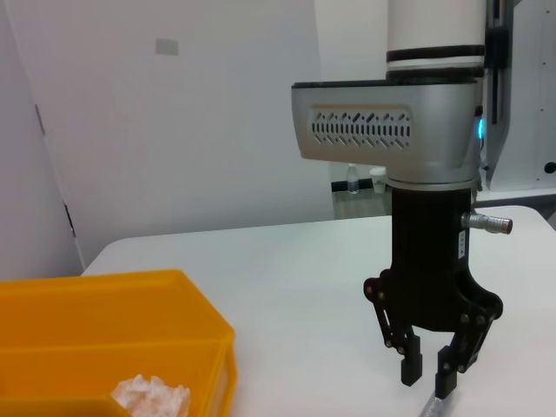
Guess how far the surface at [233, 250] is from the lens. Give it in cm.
69.5 centimetres
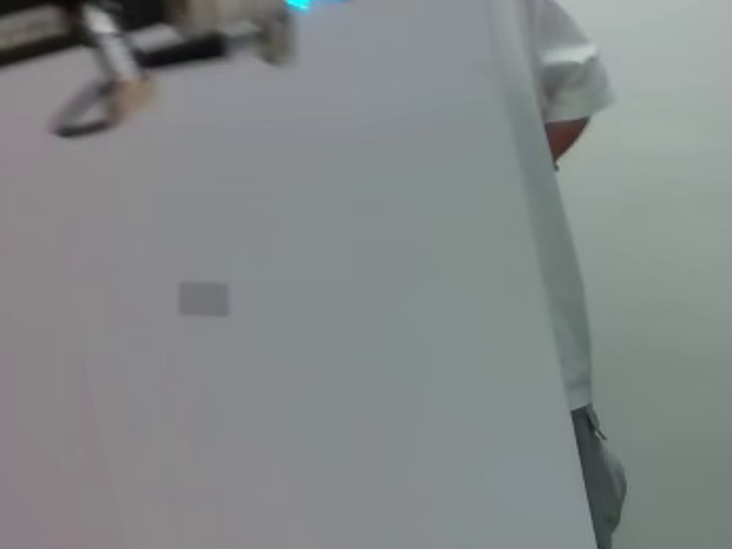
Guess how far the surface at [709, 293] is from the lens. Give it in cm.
253.7 centimetres
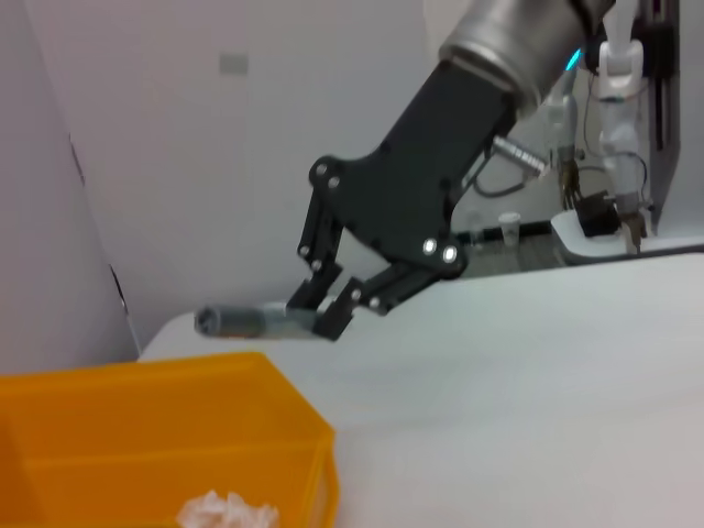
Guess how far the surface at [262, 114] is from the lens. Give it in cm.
70.9 centimetres
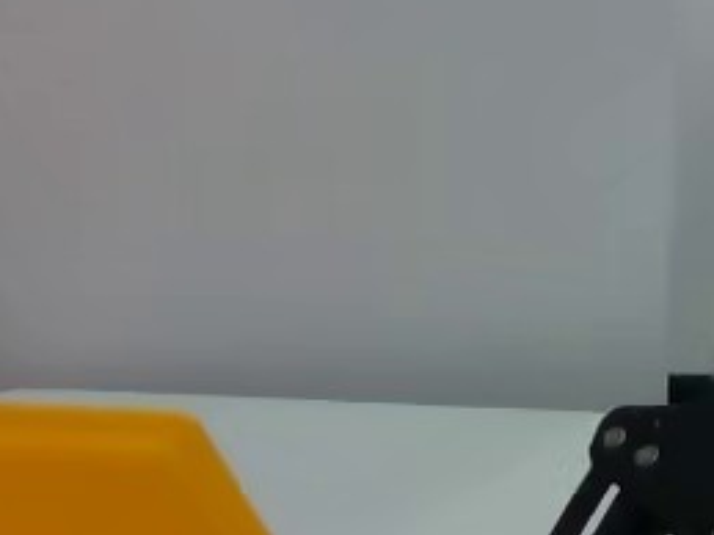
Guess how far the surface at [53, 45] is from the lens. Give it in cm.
79.7 centimetres
